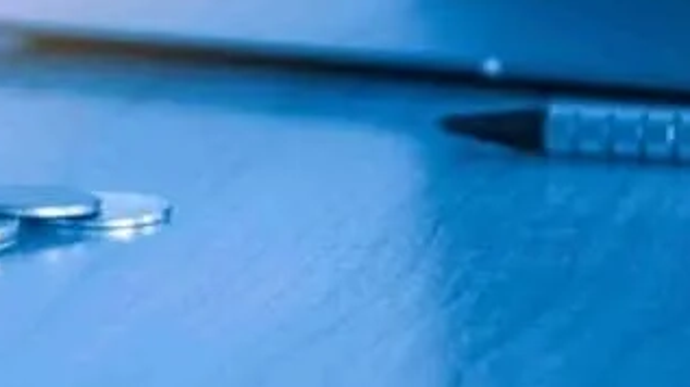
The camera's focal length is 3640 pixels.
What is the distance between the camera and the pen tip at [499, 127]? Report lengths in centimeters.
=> The depth is 63.1cm.
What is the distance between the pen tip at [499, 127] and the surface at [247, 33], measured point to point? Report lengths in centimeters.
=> 8.9cm
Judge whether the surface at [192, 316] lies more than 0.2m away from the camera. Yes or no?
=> Yes
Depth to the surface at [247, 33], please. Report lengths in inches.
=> About 27.9in.
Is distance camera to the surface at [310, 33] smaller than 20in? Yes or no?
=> No
